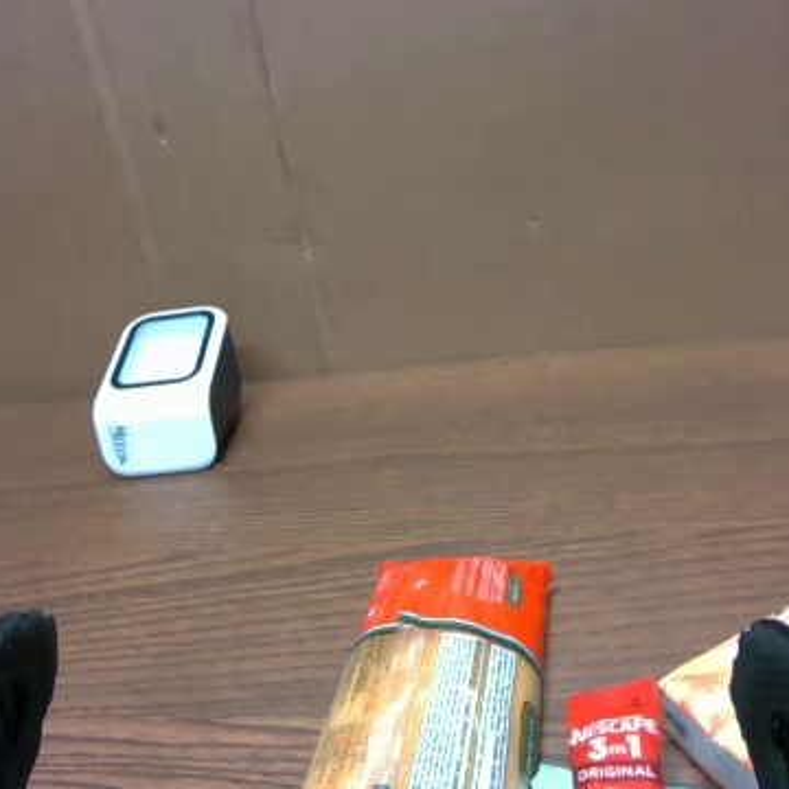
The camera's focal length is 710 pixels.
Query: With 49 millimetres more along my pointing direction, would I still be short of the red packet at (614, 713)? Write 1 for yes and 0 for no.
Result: 1
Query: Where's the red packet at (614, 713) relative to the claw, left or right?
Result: Pretty sure it's right.
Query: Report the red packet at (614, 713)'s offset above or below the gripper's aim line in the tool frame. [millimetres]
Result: For the arm to point straight at the red packet at (614, 713), its up/down shift in the gripper frame is 134 millimetres down.
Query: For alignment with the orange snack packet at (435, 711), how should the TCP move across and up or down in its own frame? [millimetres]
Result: It's 13 millimetres to the right and 143 millimetres down in the gripper's frame.
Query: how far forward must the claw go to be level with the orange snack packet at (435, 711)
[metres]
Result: About 0.115 metres along the axis.
